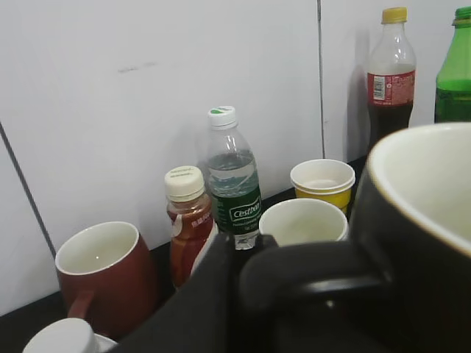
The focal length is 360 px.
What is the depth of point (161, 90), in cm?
40.8
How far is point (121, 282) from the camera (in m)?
0.320
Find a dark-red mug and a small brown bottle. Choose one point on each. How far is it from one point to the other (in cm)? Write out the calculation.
Dark-red mug: at (104, 276), depth: about 31.1 cm
Small brown bottle: at (189, 221), depth: about 28.5 cm
Difference in the image plane: about 9.1 cm
Depth difference = 31.1 - 28.5 = 2.6 cm
Distance = sqrt(difference in the image plane^2 + depth difference^2) = sqrt(9.1^2 + 2.6^2) = 9.5 cm
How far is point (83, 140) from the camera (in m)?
0.383
